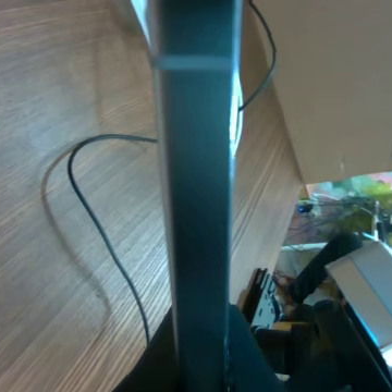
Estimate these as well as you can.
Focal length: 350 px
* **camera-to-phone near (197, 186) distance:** 5.0 centimeters
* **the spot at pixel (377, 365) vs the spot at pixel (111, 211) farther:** The spot at pixel (111, 211)
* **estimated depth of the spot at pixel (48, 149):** 32.2 centimeters
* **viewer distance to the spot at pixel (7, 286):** 27.9 centimeters
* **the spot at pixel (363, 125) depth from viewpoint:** 79.7 centimeters
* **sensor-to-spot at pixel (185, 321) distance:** 6.1 centimeters
